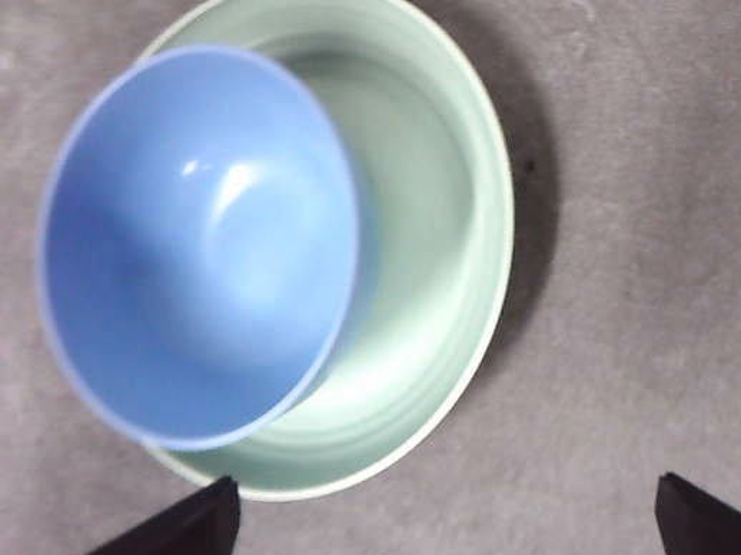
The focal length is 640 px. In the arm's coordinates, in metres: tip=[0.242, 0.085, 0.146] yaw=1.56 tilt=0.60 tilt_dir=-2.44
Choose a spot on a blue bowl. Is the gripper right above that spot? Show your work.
Blue bowl: pixel (200, 222)
Going straight down, the gripper lands at: (581, 445)
Offset right in the picture ≈ -0.161 m
Offset up in the picture ≈ 0.090 m
Picture right, in the arm's axes = (cos(yaw), sin(yaw)) = (cos(1.56), sin(1.56)) = (0.011, 1.000)
Picture up, in the arm's axes = (-sin(yaw), cos(yaw)) = (-1.000, 0.011)
Move = offset right × picture right + offset up × picture up = -0.161 × (0.011, 1.000) + 0.090 × (-1.000, 0.011) = (-0.092, -0.160) m
New position = tip + move = (0.242, 0.085) + (-0.092, -0.160) = (0.150, -0.075) m
Length of the move = √((-0.092)² + (-0.160)²) = 0.185 m
Lined up (within 0.02 m)? 0.185 ≥ 0.02, so no
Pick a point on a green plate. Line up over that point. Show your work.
Green plate: pixel (404, 96)
Going straight down, the gripper lands at: (581, 445)
Offset right in the picture ≈ -0.067 m
Offset up in the picture ≈ 0.135 m
Picture right, in the arm's axes = (cos(yaw), sin(yaw)) = (cos(1.56), sin(1.56)) = (0.011, 1.000)
Picture up, in the arm's axes = (-sin(yaw), cos(yaw)) = (-1.000, 0.011)
Move = offset right × picture right + offset up × picture up = -0.067 × (0.011, 1.000) + 0.135 × (-1.000, 0.011) = (-0.136, -0.066) m
New position = tip + move = (0.242, 0.085) + (-0.136, -0.066) = (0.106, 0.019) m
Length of the move = √((-0.136)² + (-0.066)²) = 0.151 m
Already lined up (within 0.02 m)? 0.151 ≥ 0.02, so no
